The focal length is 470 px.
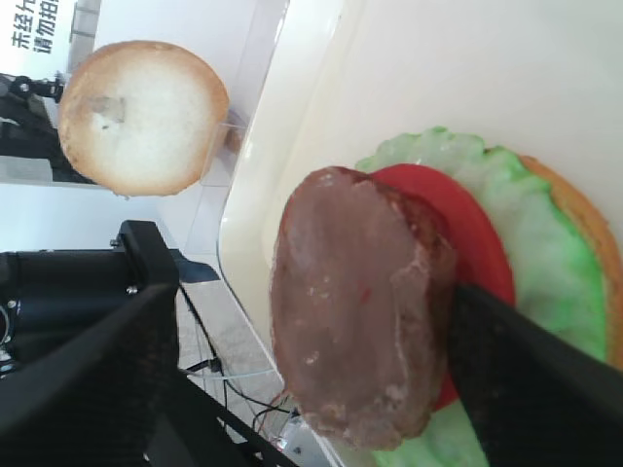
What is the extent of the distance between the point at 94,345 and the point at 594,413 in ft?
0.27

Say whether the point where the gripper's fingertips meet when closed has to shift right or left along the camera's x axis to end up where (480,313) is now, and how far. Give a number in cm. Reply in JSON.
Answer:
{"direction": "right", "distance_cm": 3.6}

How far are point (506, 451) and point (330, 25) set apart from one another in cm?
19.7

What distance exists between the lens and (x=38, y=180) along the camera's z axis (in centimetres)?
86.2

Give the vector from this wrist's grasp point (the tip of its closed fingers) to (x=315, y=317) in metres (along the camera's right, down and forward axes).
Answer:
(0.001, 0.002, 0.008)

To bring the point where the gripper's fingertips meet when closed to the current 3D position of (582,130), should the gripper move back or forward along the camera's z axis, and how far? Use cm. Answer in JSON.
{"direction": "forward", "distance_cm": 1.8}

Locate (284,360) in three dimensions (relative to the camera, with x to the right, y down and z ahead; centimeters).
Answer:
(-0.9, 4.2, 14.1)

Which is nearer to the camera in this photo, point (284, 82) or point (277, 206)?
point (284, 82)

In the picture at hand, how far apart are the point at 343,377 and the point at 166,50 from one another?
0.21 metres

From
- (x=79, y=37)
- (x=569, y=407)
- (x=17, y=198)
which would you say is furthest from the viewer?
(x=79, y=37)

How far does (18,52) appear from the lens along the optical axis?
2.39 m

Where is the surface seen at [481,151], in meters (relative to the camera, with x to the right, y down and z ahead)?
(0.051, -0.020, 0.144)

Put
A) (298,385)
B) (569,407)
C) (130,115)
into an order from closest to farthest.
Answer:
(569,407), (298,385), (130,115)

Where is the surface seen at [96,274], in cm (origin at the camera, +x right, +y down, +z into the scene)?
(-18.2, 4.8, 40.1)

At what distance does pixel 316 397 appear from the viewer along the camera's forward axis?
13.0 centimetres

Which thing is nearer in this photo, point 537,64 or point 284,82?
point 537,64

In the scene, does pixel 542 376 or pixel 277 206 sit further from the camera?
pixel 277 206

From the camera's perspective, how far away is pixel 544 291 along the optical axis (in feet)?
0.41

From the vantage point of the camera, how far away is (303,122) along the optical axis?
0.820 feet

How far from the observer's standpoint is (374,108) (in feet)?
0.69

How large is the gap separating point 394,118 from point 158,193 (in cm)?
16.7

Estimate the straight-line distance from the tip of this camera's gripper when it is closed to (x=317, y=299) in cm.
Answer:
0.8

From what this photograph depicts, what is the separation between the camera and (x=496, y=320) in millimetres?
97

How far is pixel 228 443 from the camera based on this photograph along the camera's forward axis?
421 millimetres

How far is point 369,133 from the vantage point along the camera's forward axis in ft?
0.70

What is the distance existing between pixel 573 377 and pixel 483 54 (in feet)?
0.41

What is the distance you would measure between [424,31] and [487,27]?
0.094ft
